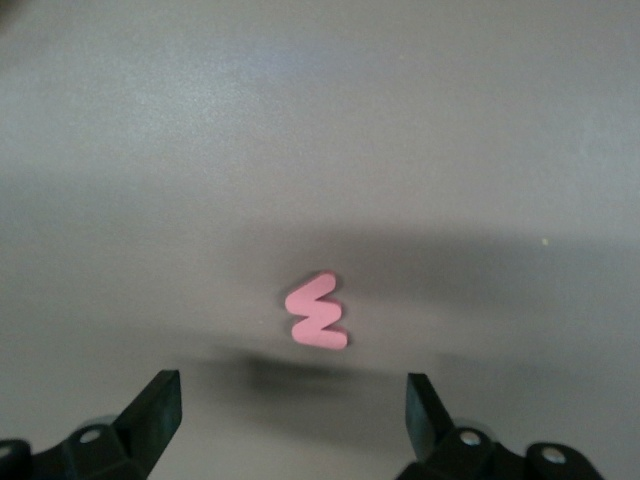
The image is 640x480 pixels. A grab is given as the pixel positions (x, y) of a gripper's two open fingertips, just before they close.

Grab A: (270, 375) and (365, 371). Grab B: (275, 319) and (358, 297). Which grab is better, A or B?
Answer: B

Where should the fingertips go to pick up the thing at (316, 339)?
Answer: [[267, 316], [364, 302]]

